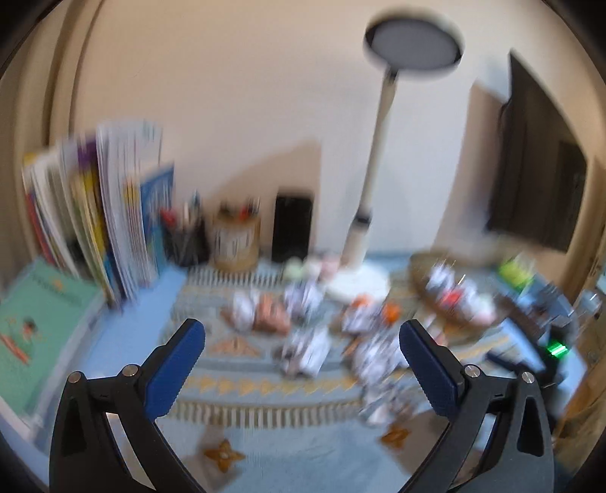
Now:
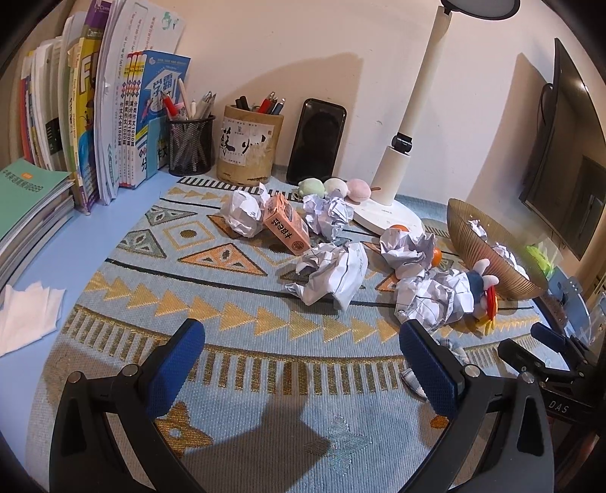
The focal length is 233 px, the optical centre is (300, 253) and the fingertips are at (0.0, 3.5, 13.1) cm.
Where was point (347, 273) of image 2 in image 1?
[313, 355]
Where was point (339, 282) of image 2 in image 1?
[307, 363]
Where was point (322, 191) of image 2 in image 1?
[300, 276]
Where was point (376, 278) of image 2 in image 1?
[342, 345]
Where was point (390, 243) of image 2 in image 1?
[350, 320]
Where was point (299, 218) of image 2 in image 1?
[281, 311]
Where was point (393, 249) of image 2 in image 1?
[351, 325]
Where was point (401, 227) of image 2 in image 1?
[360, 302]
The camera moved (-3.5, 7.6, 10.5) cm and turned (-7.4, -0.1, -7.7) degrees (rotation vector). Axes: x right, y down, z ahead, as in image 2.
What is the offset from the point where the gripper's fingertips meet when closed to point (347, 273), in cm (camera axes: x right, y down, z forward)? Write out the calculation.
Match in image 1: (313, 355)
Lens distortion: too large to triangulate
Depth by eye ≈ 17.7 cm
Right of the camera ≈ 3.7 cm
Down from the camera ≈ 1.6 cm
From the fingertips = (right, down, depth) − fingertips = (3.7, 1.6, 17.7) − (0.0, 3.5, 13.1) = (3.7, -1.9, 4.6) cm
Would the fingertips close on that exact spot? no
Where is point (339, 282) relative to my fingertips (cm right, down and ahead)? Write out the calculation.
Match in image 1: (307, 363)
Lens distortion: too large to triangulate
Depth by eye ≈ 17.2 cm
Right of the camera = (x − centre x) × depth ÷ focal length = (339 − 300) × 17.2 ÷ 233 = 2.9 cm
Down from the camera = (y − centre y) × depth ÷ focal length = (282 − 253) × 17.2 ÷ 233 = 2.1 cm
From the fingertips = (right, down, depth) − fingertips = (2.9, 2.1, 17.2) − (0.0, 3.5, 13.1) = (2.9, -1.4, 4.1) cm
Would the fingertips close on that exact spot? no
